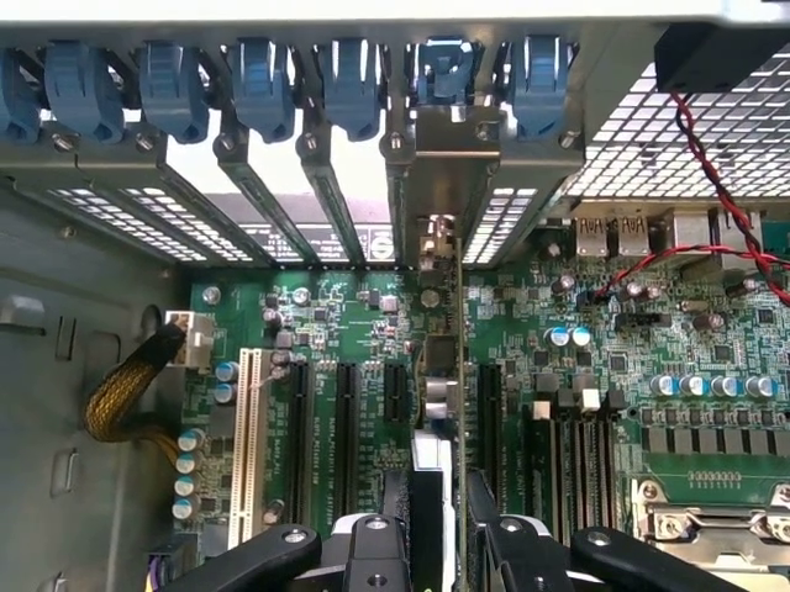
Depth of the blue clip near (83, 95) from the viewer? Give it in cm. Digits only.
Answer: 10.5
